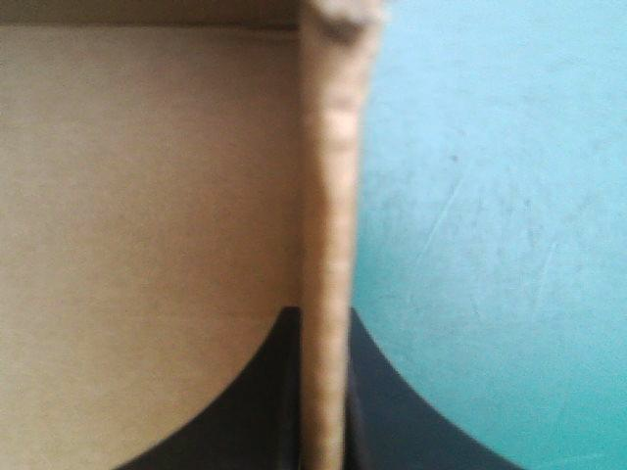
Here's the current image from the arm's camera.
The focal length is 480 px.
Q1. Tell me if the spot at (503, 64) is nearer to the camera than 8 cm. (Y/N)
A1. N

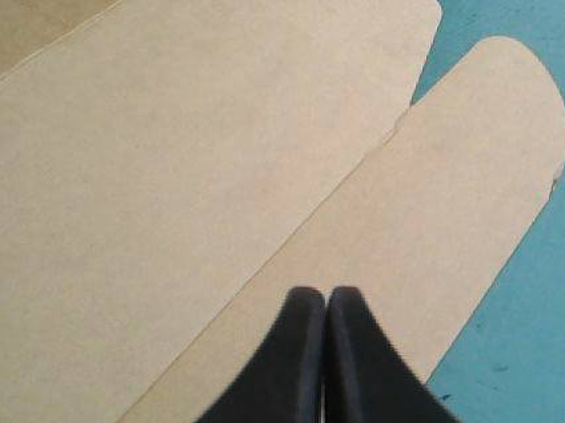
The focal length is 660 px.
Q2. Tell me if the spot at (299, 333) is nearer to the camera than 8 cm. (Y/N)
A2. N

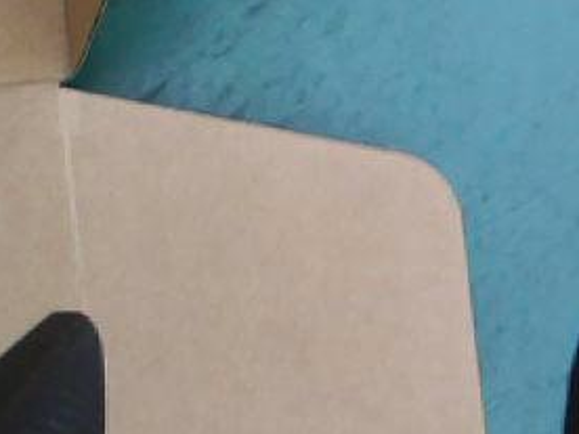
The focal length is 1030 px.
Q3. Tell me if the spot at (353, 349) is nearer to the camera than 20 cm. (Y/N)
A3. N

